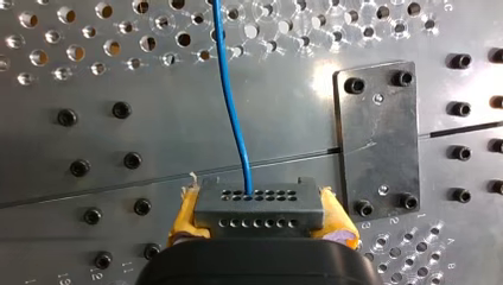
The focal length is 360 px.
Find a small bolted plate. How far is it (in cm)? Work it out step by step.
Location: (376, 112)
Endpoints: (373, 66), (388, 214)
Size in pixels = √((388 − 373)² + (214 − 66)²) = 149 px
Real size ≈ 9.8 cm
Depth = focal length × real size ÷ size in pixels = 360 × 9.8 ÷ 149 = 23.7 cm
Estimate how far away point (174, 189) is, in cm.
22.4
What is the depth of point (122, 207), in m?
0.222
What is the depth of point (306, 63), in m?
0.218
